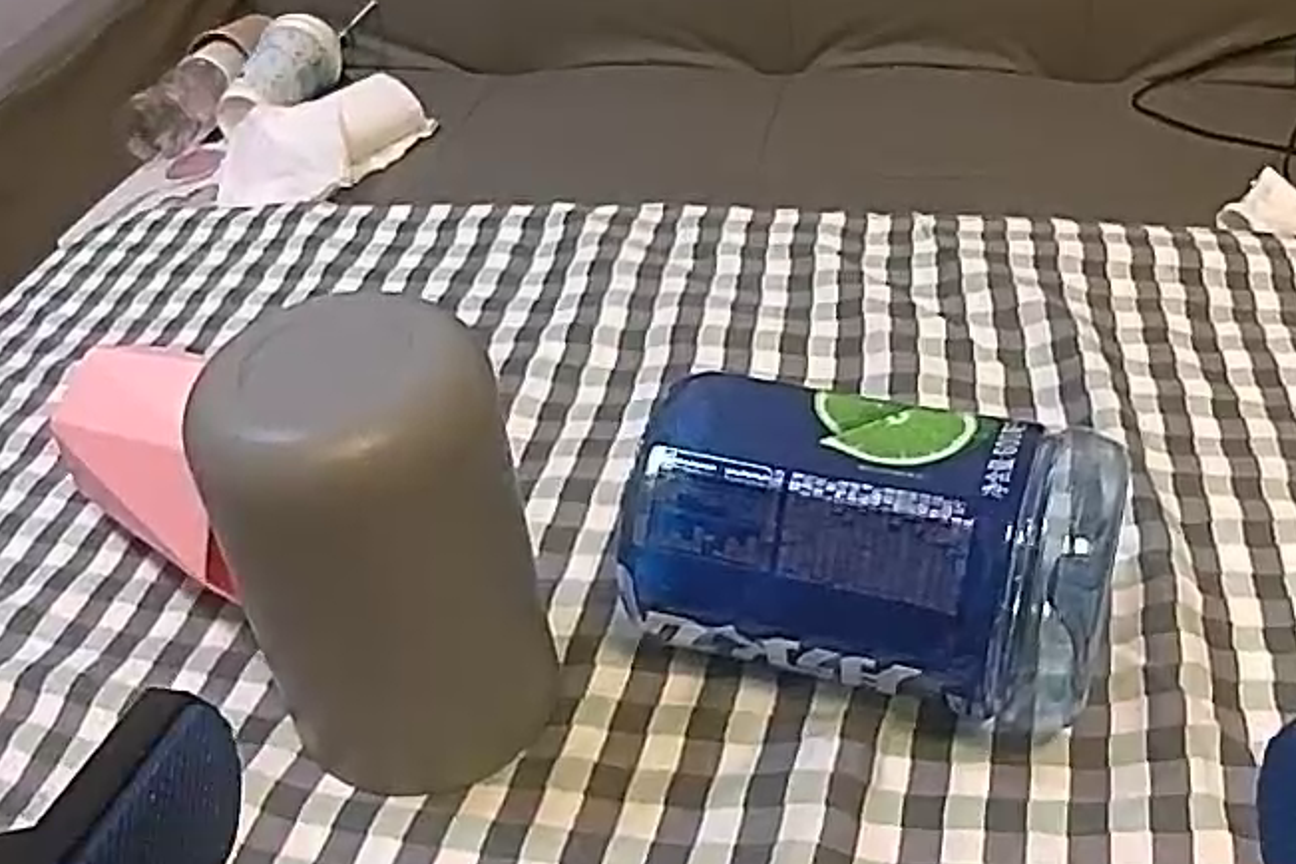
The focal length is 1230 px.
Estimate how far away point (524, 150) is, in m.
1.044
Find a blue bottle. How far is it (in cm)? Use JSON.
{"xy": [892, 546], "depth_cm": 25.6}
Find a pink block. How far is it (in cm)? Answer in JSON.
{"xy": [118, 403], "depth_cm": 31.9}
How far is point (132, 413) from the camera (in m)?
0.312
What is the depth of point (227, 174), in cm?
100.9
